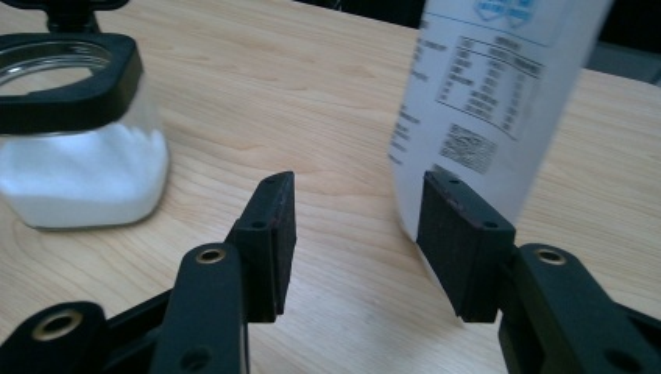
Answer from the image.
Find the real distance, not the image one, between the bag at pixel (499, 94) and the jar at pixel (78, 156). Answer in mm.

Approx. 197 millimeters

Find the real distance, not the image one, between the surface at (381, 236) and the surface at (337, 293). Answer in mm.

Approx. 46 millimeters

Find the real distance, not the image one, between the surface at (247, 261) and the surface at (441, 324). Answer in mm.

Approx. 125 millimeters

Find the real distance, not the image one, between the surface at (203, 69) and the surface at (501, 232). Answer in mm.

Approx. 336 millimeters

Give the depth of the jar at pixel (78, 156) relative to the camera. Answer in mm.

Approx. 171 millimeters

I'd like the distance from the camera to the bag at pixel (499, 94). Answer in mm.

Approx. 124 millimeters

